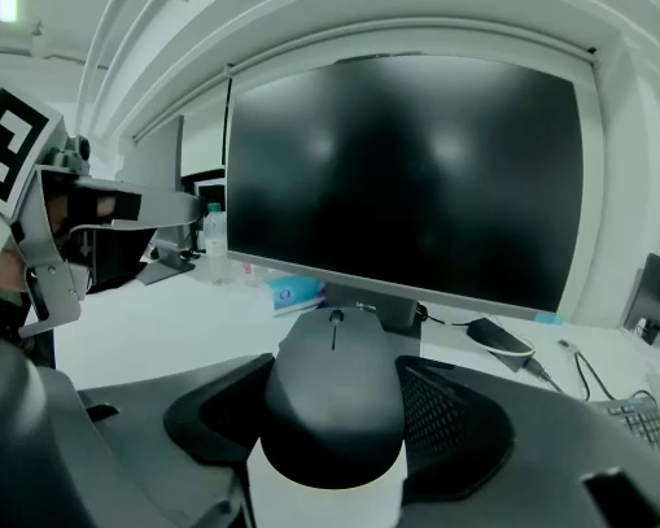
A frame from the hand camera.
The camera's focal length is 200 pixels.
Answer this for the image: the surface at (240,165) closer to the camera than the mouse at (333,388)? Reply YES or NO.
NO.
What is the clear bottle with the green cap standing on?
It is standing on the white desk.
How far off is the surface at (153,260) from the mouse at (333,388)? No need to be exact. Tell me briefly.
It's about 94 cm.
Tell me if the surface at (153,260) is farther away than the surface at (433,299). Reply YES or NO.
YES.
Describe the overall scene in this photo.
A wide-angle view shows a white desk with a large monitor whose screen is dark, and a dark computer mouse held close to the camera between two black gripper fingers. Behind it on the desk are a blue and white pack, a clear bottle, some cables and part of a keyboard. Another gripper-like device with a black-and-white square marker is visible on the left.
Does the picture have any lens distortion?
Yes, strong fisheye-style curving.
